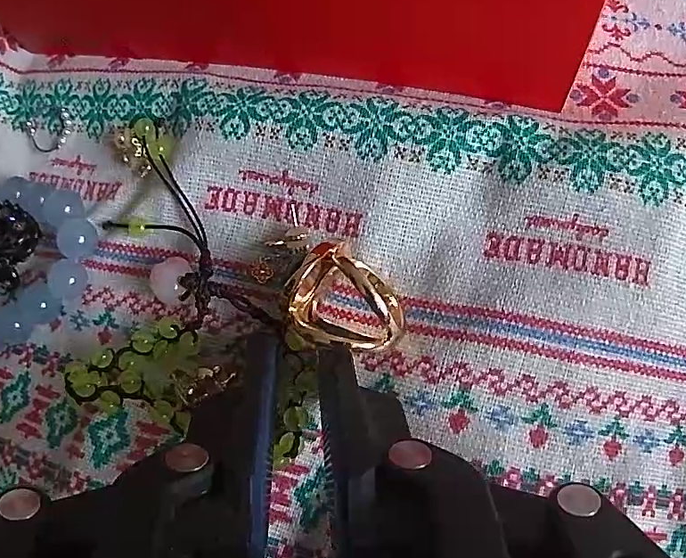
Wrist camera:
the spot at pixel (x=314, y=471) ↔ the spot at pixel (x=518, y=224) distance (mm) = 73
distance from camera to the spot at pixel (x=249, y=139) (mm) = 134
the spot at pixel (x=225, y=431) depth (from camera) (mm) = 87
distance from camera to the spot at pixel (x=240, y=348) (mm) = 129
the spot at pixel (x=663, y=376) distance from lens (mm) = 115
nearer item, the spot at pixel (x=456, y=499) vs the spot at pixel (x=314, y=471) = spot at pixel (x=456, y=499)
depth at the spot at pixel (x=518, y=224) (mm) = 123
